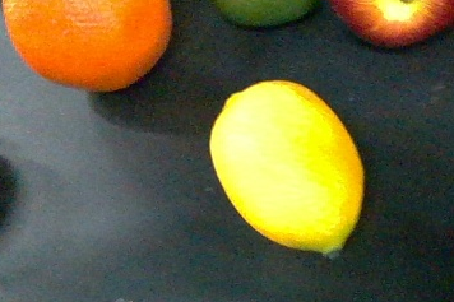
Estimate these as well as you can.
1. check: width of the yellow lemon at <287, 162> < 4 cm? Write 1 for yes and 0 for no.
0
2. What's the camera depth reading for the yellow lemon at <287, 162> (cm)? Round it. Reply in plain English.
The estimated depth of the yellow lemon at <287, 162> from the camera is 22 cm.
